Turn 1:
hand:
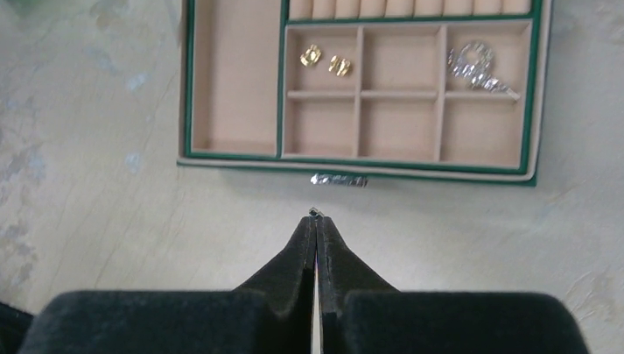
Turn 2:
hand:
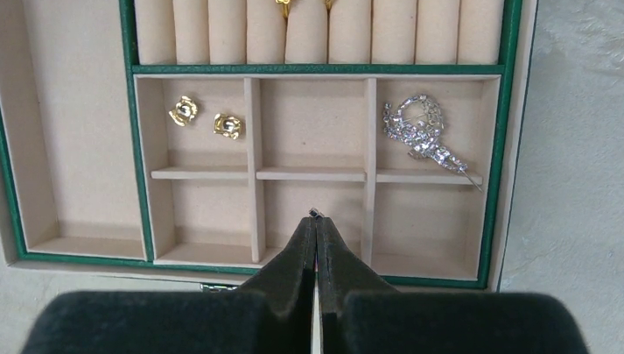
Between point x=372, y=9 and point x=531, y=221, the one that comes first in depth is point x=372, y=9.
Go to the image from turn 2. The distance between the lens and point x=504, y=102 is 0.138 meters.
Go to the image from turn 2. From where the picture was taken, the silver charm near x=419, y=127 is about 0.158 meters away.
